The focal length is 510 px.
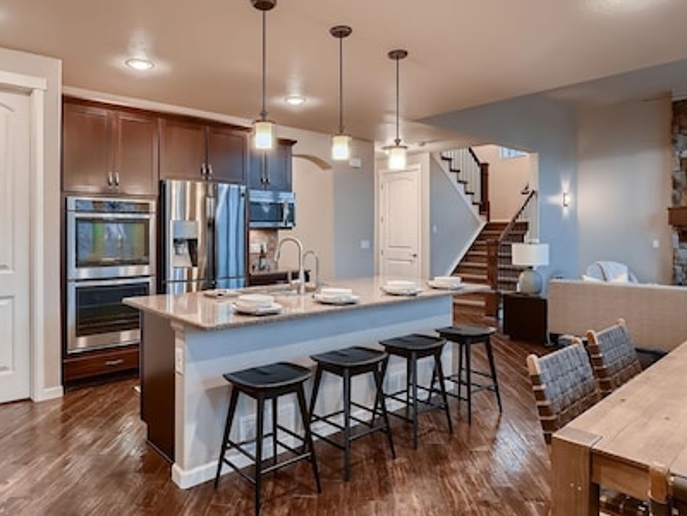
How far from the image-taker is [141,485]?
2.56 metres

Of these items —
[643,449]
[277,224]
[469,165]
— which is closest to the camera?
[643,449]

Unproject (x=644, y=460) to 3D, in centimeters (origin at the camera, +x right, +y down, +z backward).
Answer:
(73, 50, -137)

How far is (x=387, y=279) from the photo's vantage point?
4495 mm

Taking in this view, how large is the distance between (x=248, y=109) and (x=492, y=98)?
2.40 meters

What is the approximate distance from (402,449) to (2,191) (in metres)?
3.27

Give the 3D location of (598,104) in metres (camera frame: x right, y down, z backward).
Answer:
(4.02, -2.47, -8.59)

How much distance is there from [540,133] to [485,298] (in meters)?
2.68

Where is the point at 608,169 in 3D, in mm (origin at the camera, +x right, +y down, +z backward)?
(4314, -1476, -8925)

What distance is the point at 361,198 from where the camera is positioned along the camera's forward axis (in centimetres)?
677

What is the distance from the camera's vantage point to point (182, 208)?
4543mm

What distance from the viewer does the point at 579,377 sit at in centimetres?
214

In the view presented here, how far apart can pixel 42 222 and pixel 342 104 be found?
2941mm

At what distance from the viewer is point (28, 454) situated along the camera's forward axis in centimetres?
279

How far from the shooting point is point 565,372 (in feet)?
6.73

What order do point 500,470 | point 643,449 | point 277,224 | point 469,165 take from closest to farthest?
point 643,449 → point 500,470 → point 277,224 → point 469,165

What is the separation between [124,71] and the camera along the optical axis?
3.84 meters

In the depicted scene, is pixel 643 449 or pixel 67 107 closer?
pixel 643 449

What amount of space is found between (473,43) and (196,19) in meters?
1.84

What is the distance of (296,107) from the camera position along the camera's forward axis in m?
5.13

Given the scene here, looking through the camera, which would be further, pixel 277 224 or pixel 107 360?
pixel 277 224

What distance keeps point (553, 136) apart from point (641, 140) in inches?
53.0
